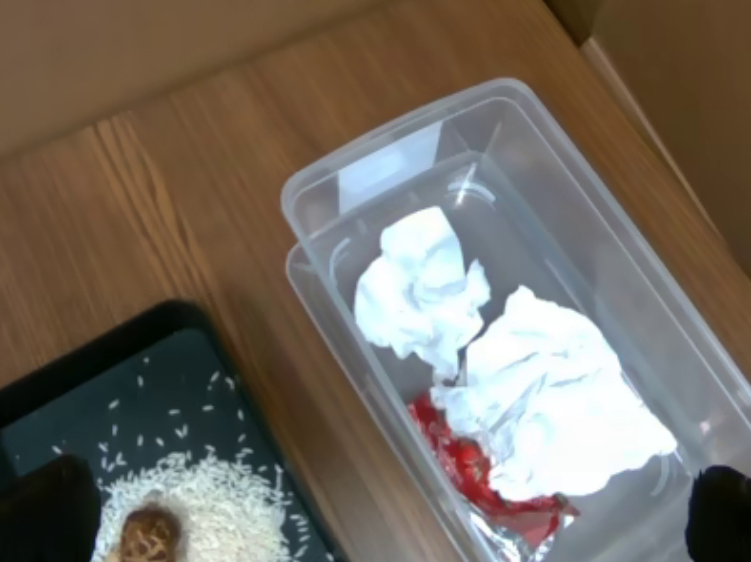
Operator: Estimate how much forward motion is left before the fingertips draw even with the black tray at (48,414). (in centimetres)
Robot: around 25.5 cm
Operator: distance left right from fingers to the black tray? (in centimetres)
Robot: left by 23.4 cm
